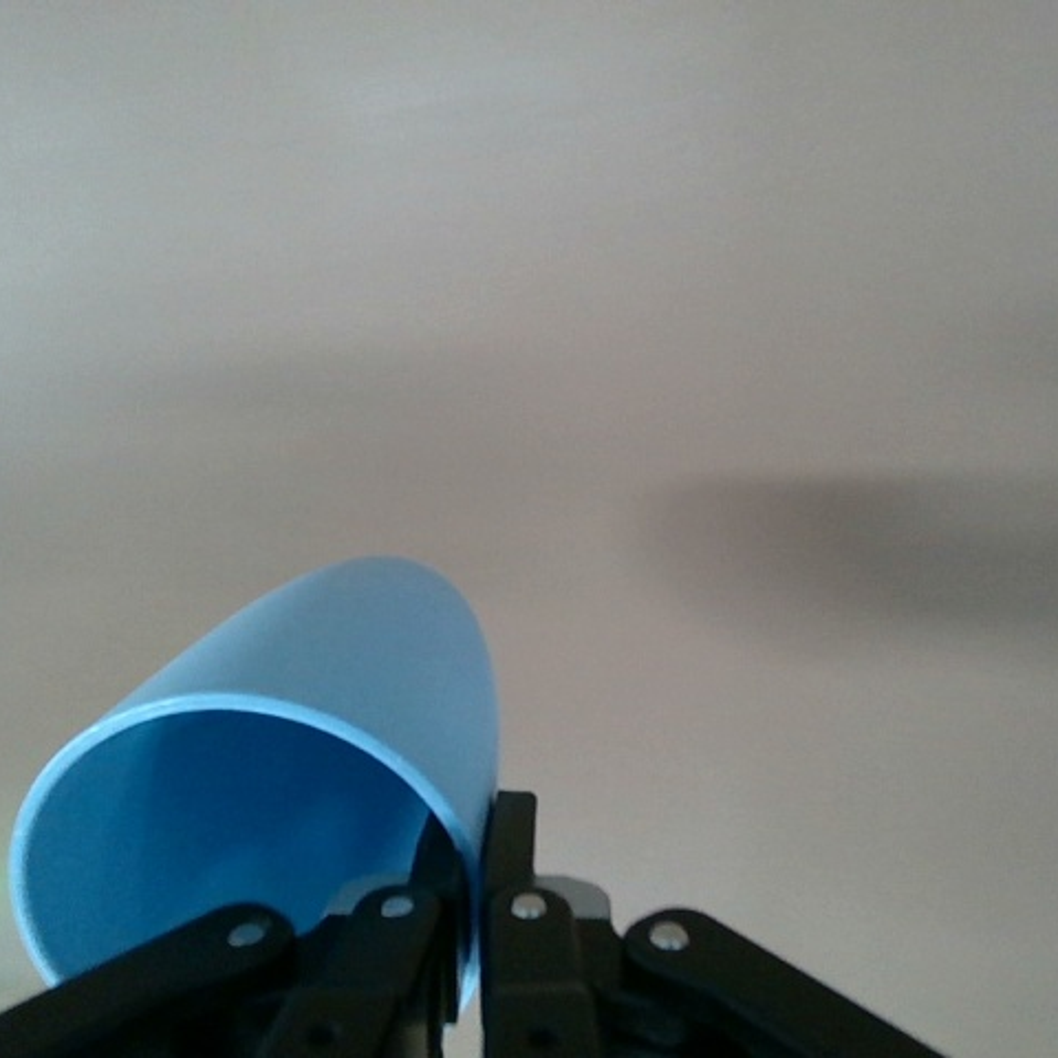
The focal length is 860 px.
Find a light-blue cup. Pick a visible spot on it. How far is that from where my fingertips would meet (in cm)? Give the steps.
Where the fingertips would meet: at (489, 843), depth ≈ 16.4 cm
Light-blue cup: at (278, 770), depth ≈ 19.3 cm
Forward = object depth − fingertip depth = 19.3 − 16.4 = 2.9 cm
Right of the fingertips ≈ -5.0 cm
Down from the fingertips ≈ -0.6 cm
Straight-line distance = √(forward² + right² + down²) = √(2.9² + (-5.0)² + (-0.6)²) = 5.8 cm
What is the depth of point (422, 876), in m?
0.129
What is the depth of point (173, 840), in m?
0.164
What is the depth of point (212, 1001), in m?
0.100
